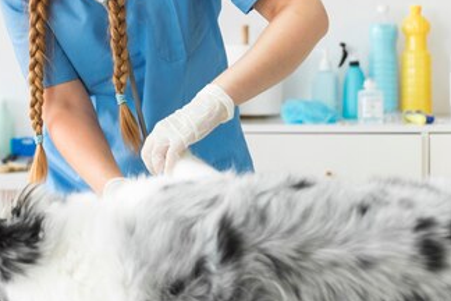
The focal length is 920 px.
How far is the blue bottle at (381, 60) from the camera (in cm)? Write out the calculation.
Endpoints: (385, 6), (385, 113)
Actual size ≈ 35.9 cm
Size in the image = 113 − 6 = 107 px
Distance = focal length × actual size / size in the image = 920 × 35.9 / 107 = 308.7 cm
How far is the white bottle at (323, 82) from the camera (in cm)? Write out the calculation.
Endpoints: (325, 49), (325, 106)
Actual size ≈ 18.9 cm
Size in the image = 106 − 49 = 57 px
Distance = focal length × actual size / size in the image = 920 × 18.9 / 57 = 305.1 cm
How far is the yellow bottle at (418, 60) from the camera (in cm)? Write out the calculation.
Endpoints: (416, 4), (415, 112)
Actual size ≈ 35.9 cm
Size in the image = √((416 − 415)² + (112 − 4)²) = 108 px
Distance = focal length × actual size / size in the image = 920 × 35.9 / 108 = 305.8 cm
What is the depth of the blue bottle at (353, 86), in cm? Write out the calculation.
Endpoints: (357, 60), (345, 119)
Actual size ≈ 20.1 cm
Size in the image = √((357 − 345)² + (119 − 60)²) = 60 px
Distance = focal length × actual size / size in the image = 920 × 20.1 / 60 = 308.2 cm
